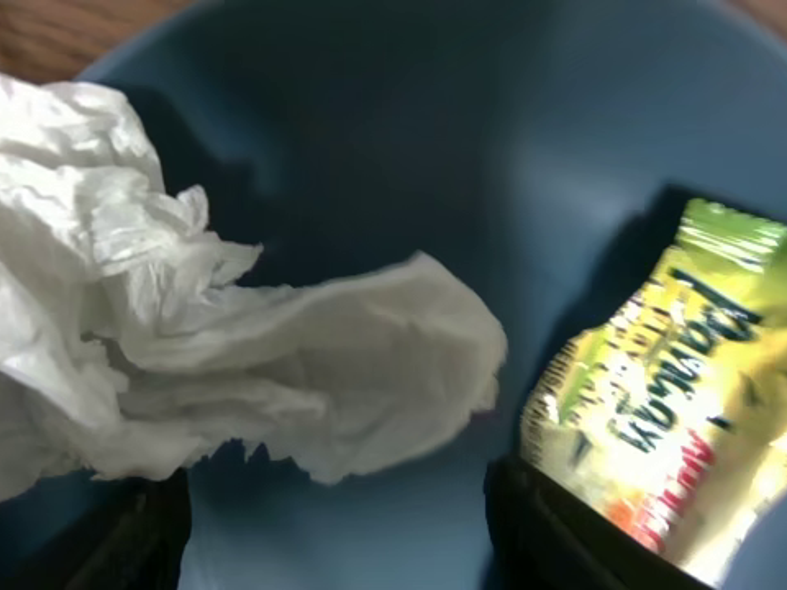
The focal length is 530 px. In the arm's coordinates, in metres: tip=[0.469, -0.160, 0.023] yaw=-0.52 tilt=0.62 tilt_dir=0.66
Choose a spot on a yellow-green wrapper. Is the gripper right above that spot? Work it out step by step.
Yellow-green wrapper: pixel (687, 410)
Where the gripper would land: (326, 482)
Offset right in the image ≈ 0.088 m
Offset up in the image ≈ 0.011 m
Image right, in the arm's axes = (cos(yaw), sin(yaw)) = (cos(-0.52), sin(-0.52)) = (0.868, -0.497)
Image up, in the arm's axes = (-sin(yaw), cos(yaw)) = (0.497, 0.868)
Move = offset right * image right + offset up * image up = 0.088 * (0.868, -0.497) + 0.011 * (0.497, 0.868) = (0.082, -0.034) m
Goal = tip + move = (0.469, -0.160) + (0.082, -0.034) = (0.551, -0.194) m
Length of the move = sqrt(0.082^2 + (-0.034)^2) = 0.089 m
Lined up (within 0.02 m)? 0.089 >= 0.02, so no
